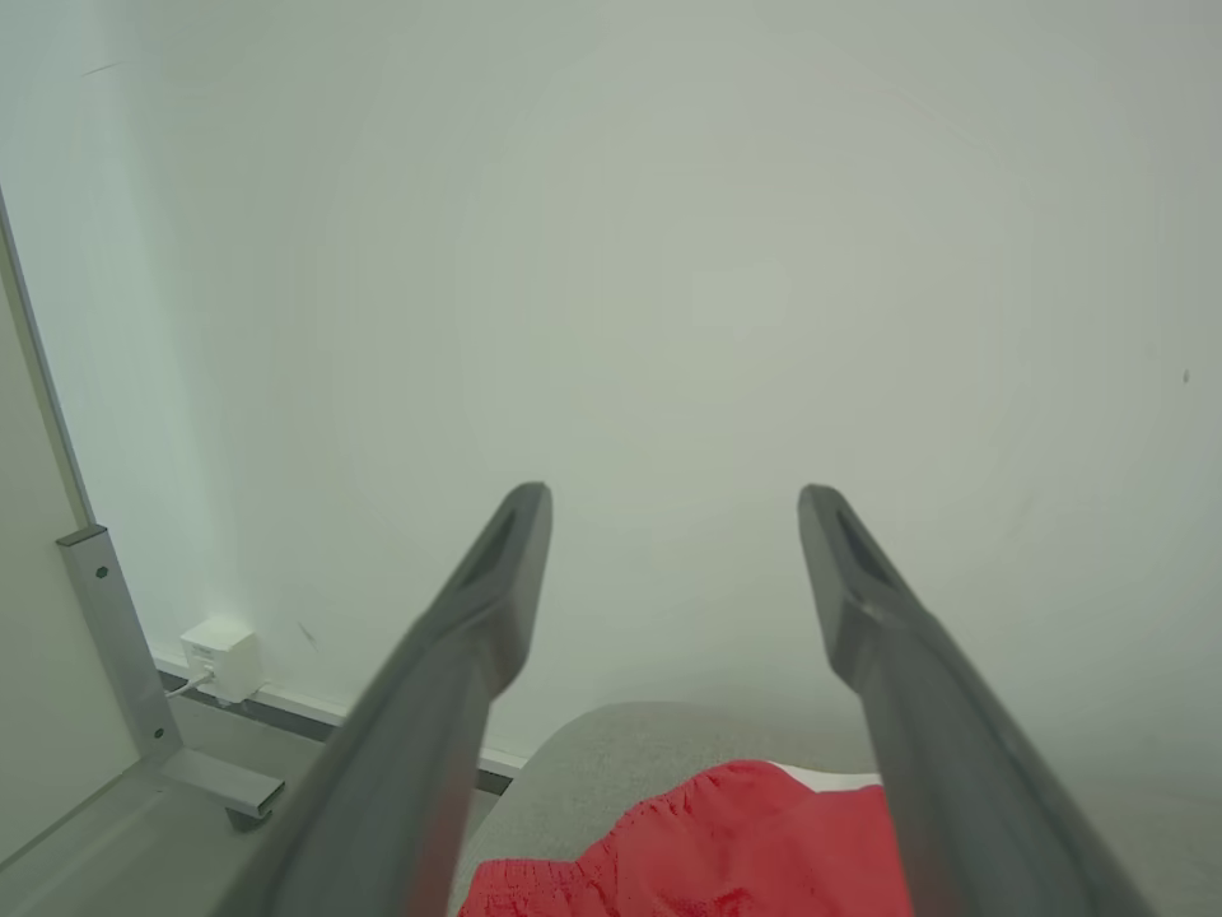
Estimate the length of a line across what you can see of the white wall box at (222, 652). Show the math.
Real size: about 11.8 cm
Opposite edges: (215, 617), (232, 701)
Apparent size = sqrt((232 - 215)^2 + (701 - 617)^2) = 86 px
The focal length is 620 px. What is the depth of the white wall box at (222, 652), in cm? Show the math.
Distance = focal length * real size / apparent size = 620 * 11.8 / 86 = 85.1 cm
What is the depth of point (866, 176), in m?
0.460
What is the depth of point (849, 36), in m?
0.433
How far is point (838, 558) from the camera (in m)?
0.093
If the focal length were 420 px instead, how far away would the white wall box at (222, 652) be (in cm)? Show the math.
Distance = focal length * real size / apparent size = 420 * 11.8 / 86 = 57.6 cm
